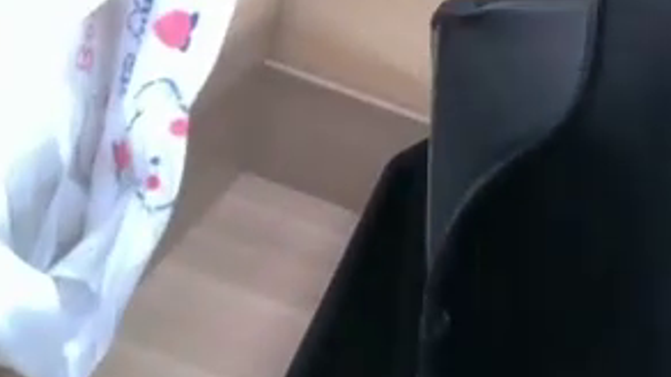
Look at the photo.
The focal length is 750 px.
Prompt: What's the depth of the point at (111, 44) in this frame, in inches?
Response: 20 inches

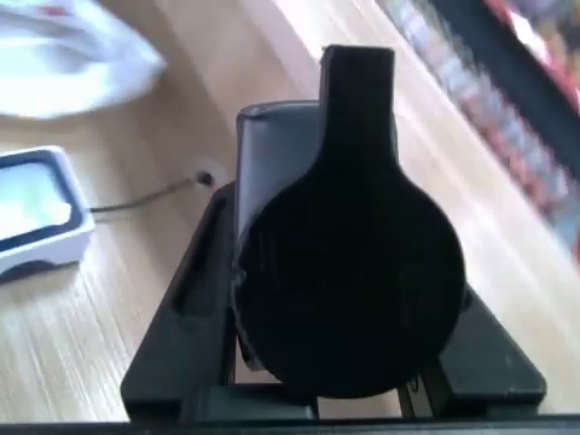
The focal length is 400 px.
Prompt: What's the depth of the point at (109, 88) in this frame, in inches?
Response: 17 inches

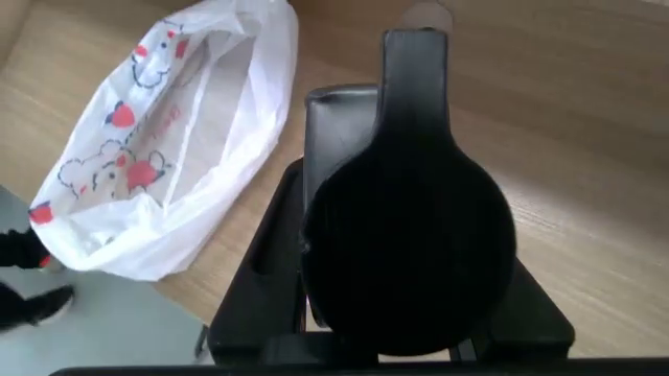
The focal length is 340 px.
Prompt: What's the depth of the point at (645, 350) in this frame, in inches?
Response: 11 inches

